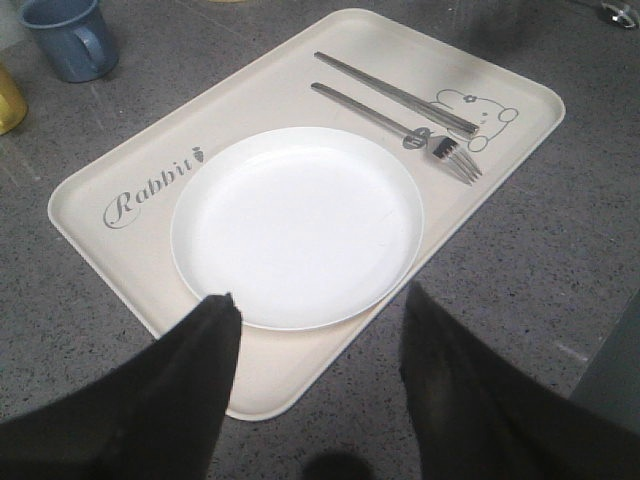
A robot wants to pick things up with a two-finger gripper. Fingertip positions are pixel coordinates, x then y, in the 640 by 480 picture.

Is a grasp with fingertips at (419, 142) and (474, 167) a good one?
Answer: Yes

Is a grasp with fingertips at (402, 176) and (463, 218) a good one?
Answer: No

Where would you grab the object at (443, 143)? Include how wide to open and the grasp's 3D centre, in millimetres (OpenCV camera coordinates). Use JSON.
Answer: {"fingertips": [[425, 143], [461, 167]], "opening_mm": 37, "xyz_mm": [102, -52, 408]}

